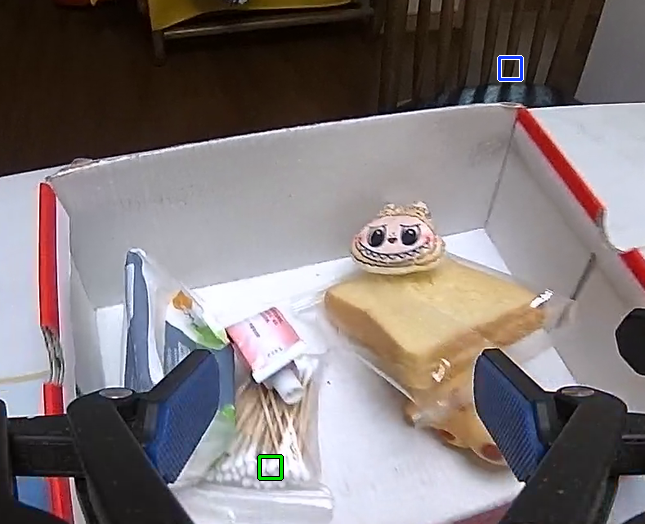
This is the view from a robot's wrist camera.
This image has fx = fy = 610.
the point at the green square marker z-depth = 28.5 cm.
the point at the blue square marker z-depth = 109.6 cm.
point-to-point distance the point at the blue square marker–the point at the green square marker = 101.3 cm.
